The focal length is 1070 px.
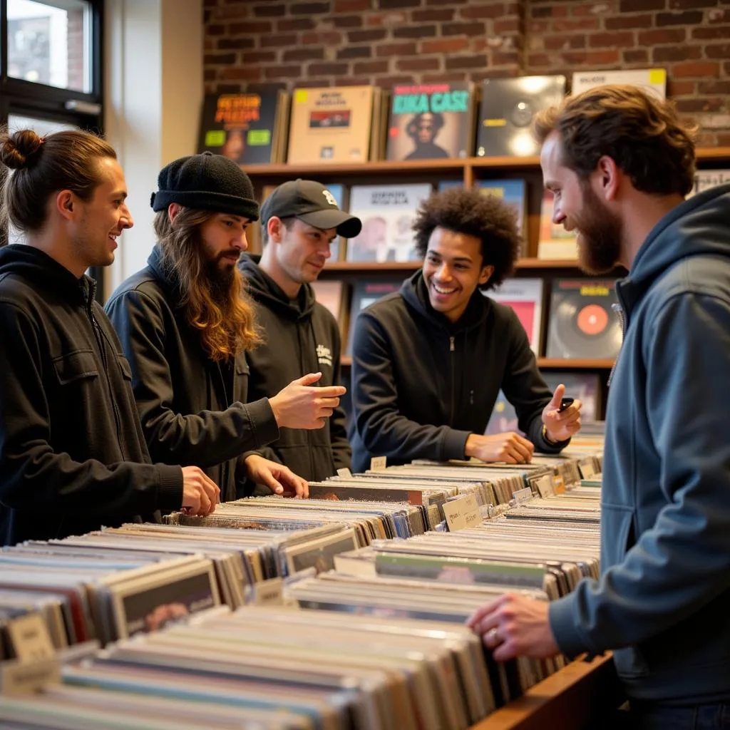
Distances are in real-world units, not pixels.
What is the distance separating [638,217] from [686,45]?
157 inches

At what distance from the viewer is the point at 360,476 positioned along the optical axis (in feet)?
8.23

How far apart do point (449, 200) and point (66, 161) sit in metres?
1.61

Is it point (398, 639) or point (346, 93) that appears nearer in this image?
point (398, 639)

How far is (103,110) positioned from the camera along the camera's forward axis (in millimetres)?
5578

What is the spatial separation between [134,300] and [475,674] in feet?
4.56

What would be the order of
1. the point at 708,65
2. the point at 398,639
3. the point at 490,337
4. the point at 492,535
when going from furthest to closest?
the point at 708,65 > the point at 490,337 > the point at 492,535 > the point at 398,639

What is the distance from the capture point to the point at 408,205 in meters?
5.53

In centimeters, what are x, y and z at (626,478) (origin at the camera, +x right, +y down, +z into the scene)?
(37, 16, 152)

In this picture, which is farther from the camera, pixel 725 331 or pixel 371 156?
pixel 371 156

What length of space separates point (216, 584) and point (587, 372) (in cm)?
408

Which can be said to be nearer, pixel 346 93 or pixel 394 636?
pixel 394 636

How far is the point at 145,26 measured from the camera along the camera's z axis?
18.0 ft

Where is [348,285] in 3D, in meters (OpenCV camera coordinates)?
(-0.09, -0.42, 5.71)

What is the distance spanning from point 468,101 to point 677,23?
1080 mm

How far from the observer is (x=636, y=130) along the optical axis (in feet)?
5.38

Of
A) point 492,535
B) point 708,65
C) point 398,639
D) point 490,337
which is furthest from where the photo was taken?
point 708,65

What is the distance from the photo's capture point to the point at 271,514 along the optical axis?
197 cm

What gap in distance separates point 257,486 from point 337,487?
58 centimetres

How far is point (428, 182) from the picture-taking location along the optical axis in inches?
219

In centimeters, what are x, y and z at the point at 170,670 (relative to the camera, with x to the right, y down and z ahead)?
(-21, 33, 117)

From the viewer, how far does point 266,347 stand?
10.5 feet

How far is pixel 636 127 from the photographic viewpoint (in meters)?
1.64
